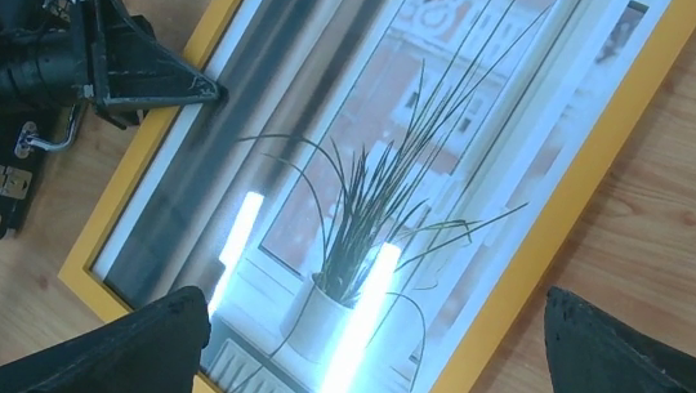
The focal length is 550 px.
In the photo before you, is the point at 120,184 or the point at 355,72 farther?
the point at 120,184

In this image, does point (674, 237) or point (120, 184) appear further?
point (120, 184)

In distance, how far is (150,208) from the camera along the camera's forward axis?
1.595 feet

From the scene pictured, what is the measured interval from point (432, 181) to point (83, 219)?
1.163ft

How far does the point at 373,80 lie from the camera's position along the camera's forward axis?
1.362 ft

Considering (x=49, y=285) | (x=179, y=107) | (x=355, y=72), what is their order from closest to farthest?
(x=355, y=72)
(x=179, y=107)
(x=49, y=285)

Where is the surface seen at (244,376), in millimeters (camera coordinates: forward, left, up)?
(408, 76, -134)

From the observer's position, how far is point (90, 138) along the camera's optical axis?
1.862 ft

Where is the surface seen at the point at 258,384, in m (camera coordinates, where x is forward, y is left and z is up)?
(0.401, 0.065, -0.138)

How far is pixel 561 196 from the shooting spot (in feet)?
1.08

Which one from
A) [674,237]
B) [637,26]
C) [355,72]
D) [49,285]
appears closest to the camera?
[674,237]

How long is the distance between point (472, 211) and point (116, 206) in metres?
0.32

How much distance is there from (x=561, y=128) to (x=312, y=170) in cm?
18.0

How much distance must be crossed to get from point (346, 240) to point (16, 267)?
38.0 centimetres

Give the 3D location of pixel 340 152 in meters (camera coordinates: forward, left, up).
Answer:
(0.413, 0.004, 0.032)

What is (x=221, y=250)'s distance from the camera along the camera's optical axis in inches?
17.41

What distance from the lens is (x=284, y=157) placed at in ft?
1.43

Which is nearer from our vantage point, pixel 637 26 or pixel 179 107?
pixel 637 26

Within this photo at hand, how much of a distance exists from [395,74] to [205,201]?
0.18m

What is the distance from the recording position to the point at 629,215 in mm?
317

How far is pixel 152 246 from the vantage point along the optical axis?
0.48 metres

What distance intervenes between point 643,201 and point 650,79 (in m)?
0.07

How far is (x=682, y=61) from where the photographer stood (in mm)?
324
